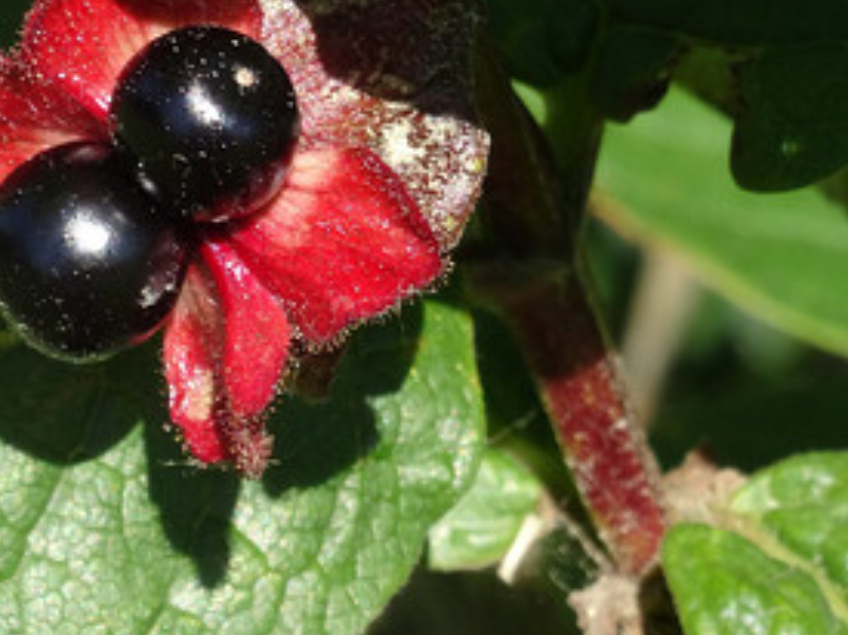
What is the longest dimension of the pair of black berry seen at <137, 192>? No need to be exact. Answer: 16 mm
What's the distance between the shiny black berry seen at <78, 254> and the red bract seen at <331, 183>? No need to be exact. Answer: 12 mm
